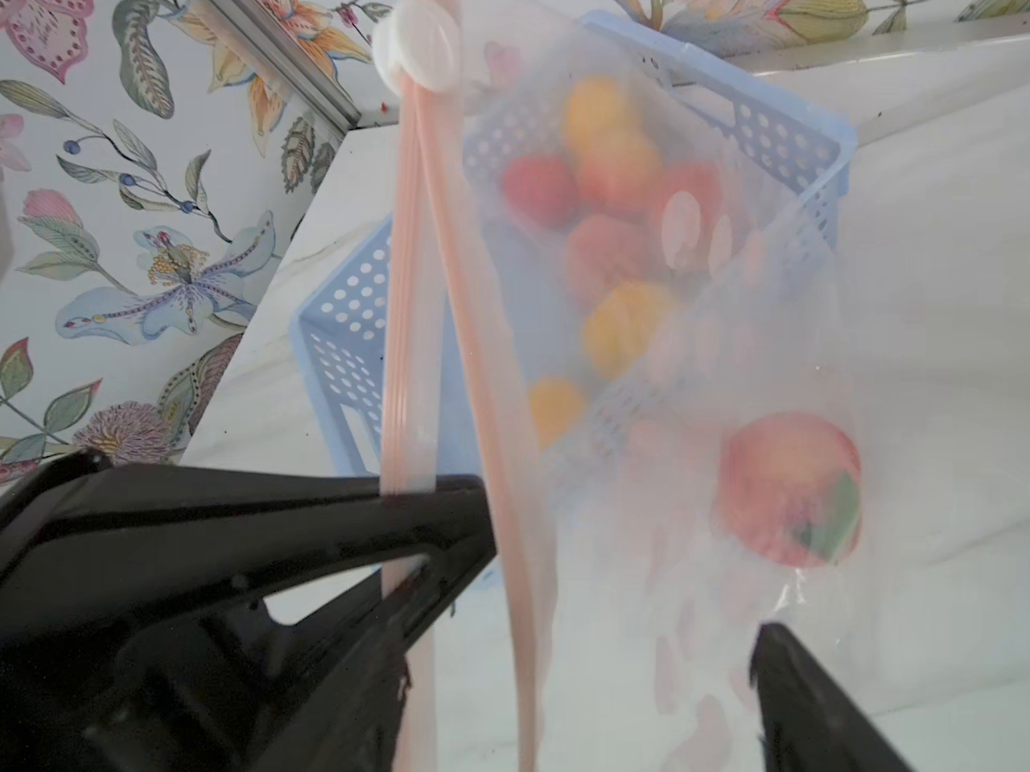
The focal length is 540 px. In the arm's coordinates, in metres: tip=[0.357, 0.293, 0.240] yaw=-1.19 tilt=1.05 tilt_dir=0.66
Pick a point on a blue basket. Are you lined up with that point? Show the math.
Blue basket: at (793, 137)
Where the gripper would land if lowered straight down: (766, 682)
Offset right in the picture ~ 0.068 m
Offset up in the picture ~ 0.261 m
Picture right, in the arm's axes = (cos(yaw), sin(yaw)) = (cos(-1.19), sin(-1.19)) = (0.372, -0.928)
Picture up, in the arm's axes = (-sin(yaw), cos(yaw)) = (0.928, 0.372)
Move = offset right * picture right + offset up * picture up = 0.068 * (0.372, -0.928) + 0.261 * (0.928, 0.372) = (0.268, 0.034) m
Target = tip + move = (0.357, 0.293) + (0.268, 0.034) = (0.625, 0.327) m
Distance to move = sqrt(0.268**2 + 0.034**2) = 0.270 m
Lined up (within 0.02 m)? 0.270 >= 0.02, so no
